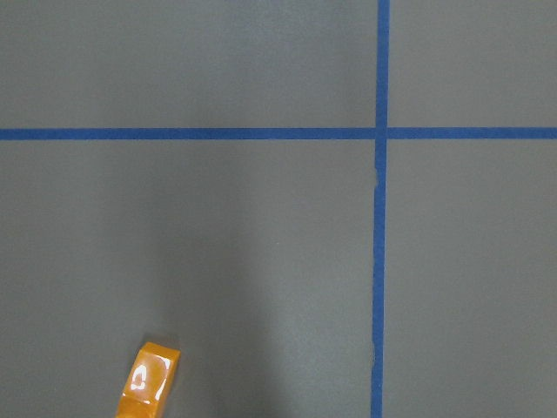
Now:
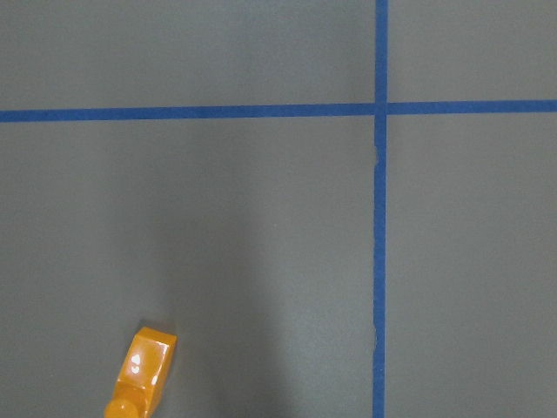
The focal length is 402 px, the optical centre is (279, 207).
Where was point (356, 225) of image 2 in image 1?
[356, 244]
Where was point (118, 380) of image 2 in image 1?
[123, 395]
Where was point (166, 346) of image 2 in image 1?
[170, 361]
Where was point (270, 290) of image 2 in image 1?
[272, 307]
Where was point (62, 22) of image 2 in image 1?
[73, 43]
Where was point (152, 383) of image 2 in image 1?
[156, 398]
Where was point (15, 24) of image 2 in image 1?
[27, 45]
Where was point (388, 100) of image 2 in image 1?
[388, 125]
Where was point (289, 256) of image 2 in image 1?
[291, 274]
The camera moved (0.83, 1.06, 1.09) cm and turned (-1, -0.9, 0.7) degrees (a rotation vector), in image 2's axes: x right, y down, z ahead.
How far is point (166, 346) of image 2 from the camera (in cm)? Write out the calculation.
In image 1: (170, 361)
Lens distortion: small
Corrected for the turn = (170, 361) rotated by (1, 0.9, -0.7) degrees = (179, 354)
Disparity in x = 179 - 166 = 13 px
Pixels from centre = 179 - 279 = -100 px
Depth = (focal length * move right - pixels from centre * move ahead) / disparity = (402 * 0.83 - (-100) * 1.09) / 13 = (333.66 - (-109)) / 13 = 442.66 / 13 = 34.1 cm
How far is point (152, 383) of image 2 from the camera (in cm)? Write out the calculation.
In image 1: (156, 398)
Lens distortion: small
Corrected for the turn = (156, 398) rotated by (1, 0.9, -0.7) degrees = (166, 390)
Disparity in x = 166 - 152 = 14 px
Pixels from centre = 166 - 279 = -113 px
Depth = (focal length * move right - pixels from centre * move ahead) / disparity = (402 * 0.83 - (-113) * 1.09) / 14 = (333.66 - (-123.17)) / 14 = 456.83 / 14 = 32.6 cm
